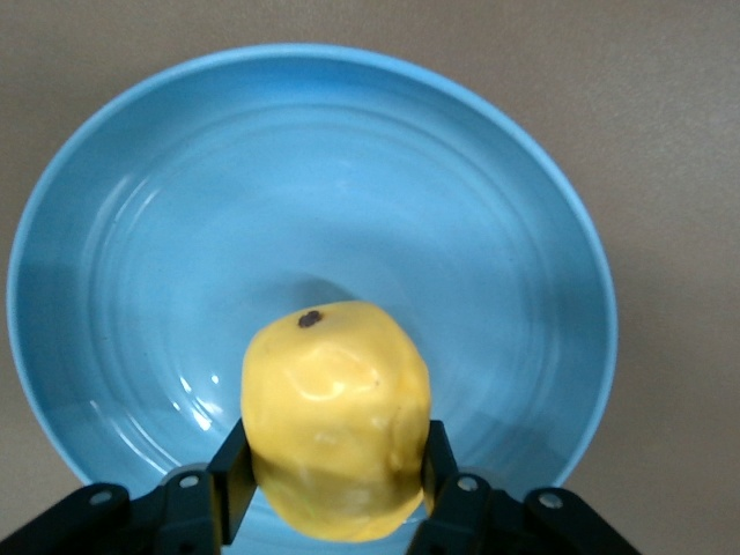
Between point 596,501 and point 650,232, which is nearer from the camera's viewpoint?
point 650,232

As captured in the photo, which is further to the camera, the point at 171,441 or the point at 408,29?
the point at 171,441

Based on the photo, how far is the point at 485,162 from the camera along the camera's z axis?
135 millimetres

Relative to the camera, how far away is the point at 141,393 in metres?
0.170

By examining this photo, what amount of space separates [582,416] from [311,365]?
0.094m

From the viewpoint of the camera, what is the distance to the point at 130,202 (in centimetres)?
14.2

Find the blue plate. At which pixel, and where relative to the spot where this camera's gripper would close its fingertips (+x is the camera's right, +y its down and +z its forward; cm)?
(348,174), offset (0.3, -9.3, -2.3)

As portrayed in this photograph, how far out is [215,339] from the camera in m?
0.163

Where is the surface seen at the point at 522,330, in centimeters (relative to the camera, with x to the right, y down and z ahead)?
(5.2, 1.8, 15.6)

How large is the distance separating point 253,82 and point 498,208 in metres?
0.082

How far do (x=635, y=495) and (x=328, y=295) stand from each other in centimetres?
15.8

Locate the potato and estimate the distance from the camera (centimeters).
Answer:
[337,429], 12.2 centimeters

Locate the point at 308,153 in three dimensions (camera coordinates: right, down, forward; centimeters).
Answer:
(-2.0, -3.9, 13.9)

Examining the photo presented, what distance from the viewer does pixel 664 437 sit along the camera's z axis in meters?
0.180

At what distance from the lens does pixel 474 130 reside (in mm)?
131

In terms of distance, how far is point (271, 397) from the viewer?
0.409 feet

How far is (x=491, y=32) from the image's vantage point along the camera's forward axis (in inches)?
5.20

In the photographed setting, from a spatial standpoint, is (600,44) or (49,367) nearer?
(600,44)

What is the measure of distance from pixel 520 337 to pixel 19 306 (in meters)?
0.167
